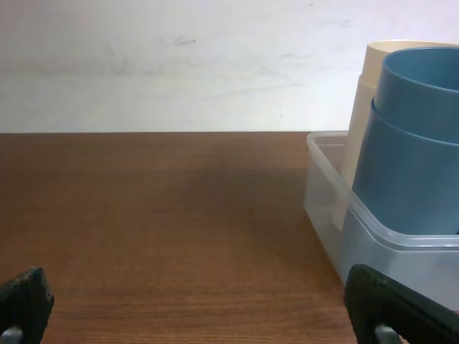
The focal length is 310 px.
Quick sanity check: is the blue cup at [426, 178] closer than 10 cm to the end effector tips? no
